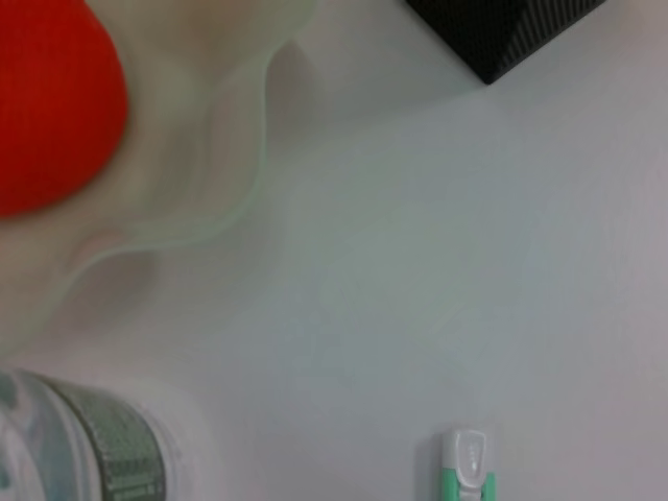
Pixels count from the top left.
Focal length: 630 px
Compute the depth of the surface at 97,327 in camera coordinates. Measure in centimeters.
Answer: 22 cm, roughly.
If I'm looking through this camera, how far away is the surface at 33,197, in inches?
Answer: 8 in or so.
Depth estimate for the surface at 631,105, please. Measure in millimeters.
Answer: It's roughly 240 mm from the lens.
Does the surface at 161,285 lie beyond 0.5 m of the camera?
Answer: no
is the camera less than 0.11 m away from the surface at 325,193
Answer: no
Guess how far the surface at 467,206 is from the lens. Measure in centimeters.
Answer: It's roughly 23 cm from the lens.
